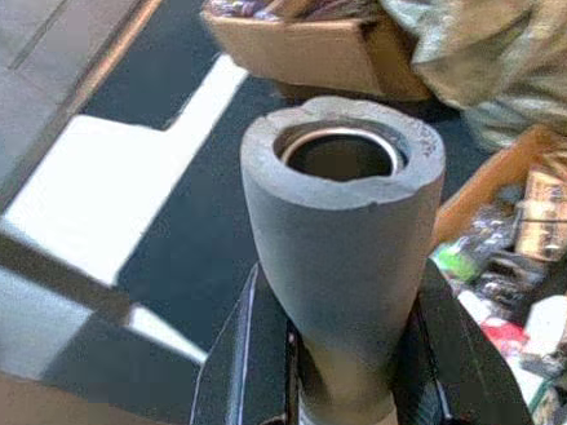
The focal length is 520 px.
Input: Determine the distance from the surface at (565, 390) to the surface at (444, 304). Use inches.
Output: Roughly 27.0in in a straight line.
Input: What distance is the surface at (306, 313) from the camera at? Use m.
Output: It's 0.071m away.
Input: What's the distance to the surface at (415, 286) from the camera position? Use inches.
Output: Maybe 2.9in.
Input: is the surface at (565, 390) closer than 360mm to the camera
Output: No.
